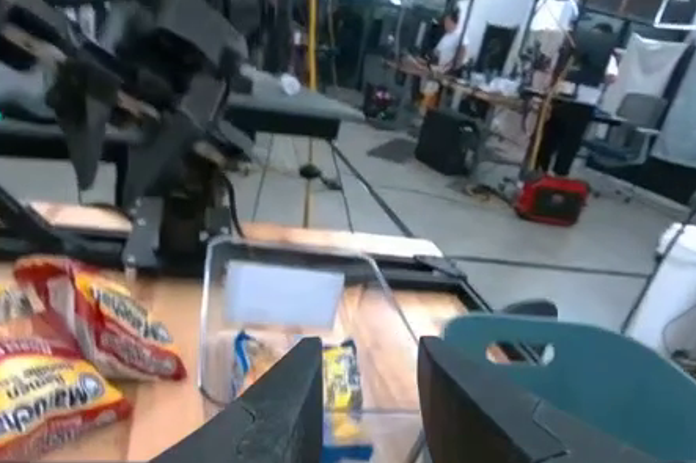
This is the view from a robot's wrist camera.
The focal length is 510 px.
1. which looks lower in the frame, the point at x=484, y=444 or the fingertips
The point at x=484, y=444 is lower in the frame.
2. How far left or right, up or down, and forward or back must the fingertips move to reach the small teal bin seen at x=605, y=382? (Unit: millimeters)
Roughly 215 mm to the right, 177 mm down and 257 mm forward.
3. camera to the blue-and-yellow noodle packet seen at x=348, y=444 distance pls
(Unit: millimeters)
The blue-and-yellow noodle packet seen at x=348, y=444 sits about 371 mm away.
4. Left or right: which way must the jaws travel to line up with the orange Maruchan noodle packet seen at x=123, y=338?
Left, as far as I can tell.
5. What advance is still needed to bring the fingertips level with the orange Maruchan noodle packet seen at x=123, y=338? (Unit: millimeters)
About 250 mm.
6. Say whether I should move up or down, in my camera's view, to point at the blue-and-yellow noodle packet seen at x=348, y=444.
Move the hand down.
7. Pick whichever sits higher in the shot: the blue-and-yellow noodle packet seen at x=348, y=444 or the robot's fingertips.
The robot's fingertips are higher in the shot.
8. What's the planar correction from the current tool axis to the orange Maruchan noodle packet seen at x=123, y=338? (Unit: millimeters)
The in-plane displacement from the gripper axis to the orange Maruchan noodle packet seen at x=123, y=338 amounts to 169 mm to the left and 132 mm down.
